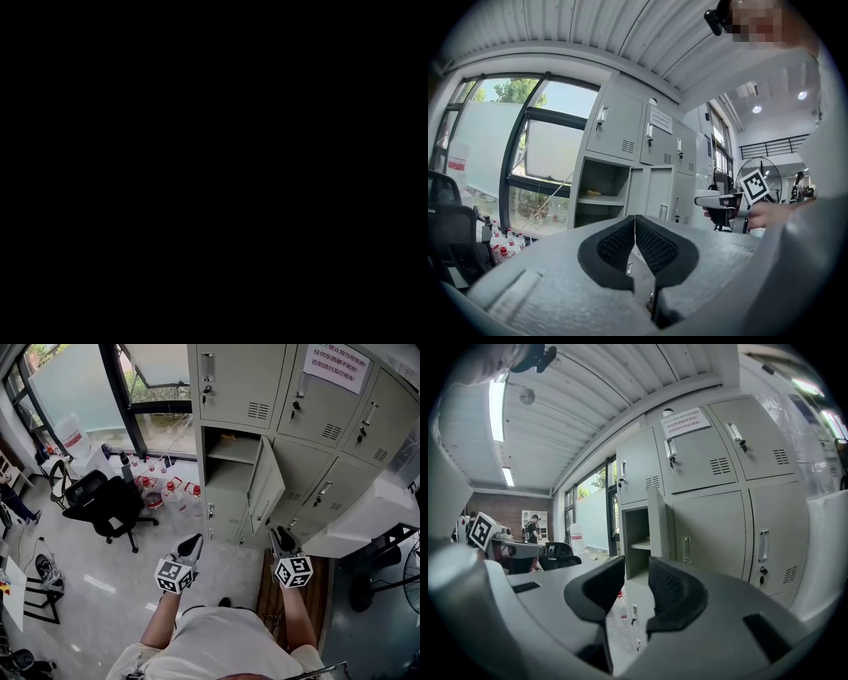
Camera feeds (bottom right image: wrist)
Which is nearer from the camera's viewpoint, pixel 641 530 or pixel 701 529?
pixel 701 529

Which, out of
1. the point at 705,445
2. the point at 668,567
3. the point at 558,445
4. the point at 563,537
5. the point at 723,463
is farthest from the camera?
the point at 563,537

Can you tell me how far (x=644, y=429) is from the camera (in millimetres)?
494

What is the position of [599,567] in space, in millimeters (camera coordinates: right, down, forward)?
(-33, 50, 75)

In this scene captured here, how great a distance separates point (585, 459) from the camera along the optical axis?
1.876 m

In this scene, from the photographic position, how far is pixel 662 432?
425 mm

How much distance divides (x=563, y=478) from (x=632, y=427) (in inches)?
98.92

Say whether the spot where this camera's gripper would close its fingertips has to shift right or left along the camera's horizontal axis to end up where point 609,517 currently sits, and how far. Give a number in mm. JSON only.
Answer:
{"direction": "left", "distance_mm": 470}

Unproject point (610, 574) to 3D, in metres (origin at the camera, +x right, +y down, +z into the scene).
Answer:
(-0.025, 0.059, 0.079)

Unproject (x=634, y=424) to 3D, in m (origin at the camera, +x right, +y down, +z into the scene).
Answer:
(-0.032, -1.200, 1.144)

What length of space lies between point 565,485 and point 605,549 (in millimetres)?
2498

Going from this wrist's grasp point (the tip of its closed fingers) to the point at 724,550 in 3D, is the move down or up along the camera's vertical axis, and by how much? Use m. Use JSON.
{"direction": "down", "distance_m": 0.096}

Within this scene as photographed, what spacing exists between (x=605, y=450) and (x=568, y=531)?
9.770 ft

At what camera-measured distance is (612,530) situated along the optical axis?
5.433 feet

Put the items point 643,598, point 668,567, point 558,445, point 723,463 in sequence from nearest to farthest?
point 668,567, point 723,463, point 643,598, point 558,445

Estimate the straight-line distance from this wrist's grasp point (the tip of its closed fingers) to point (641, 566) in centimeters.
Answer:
65.0

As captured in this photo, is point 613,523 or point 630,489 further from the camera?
point 613,523

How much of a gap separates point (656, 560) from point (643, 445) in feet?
1.888

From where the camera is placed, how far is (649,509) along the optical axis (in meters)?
0.186

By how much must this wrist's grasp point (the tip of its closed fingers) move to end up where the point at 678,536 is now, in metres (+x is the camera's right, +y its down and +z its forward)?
(0.175, 0.056, 0.269)

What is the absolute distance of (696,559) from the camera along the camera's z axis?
12.96 inches

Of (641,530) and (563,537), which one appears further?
(563,537)

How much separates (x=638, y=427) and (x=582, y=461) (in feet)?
4.771

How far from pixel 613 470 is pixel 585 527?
5.232 feet

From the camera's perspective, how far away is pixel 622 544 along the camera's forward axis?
54.7cm

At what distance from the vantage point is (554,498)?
11.163 feet

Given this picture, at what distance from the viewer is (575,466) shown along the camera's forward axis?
2.079 m
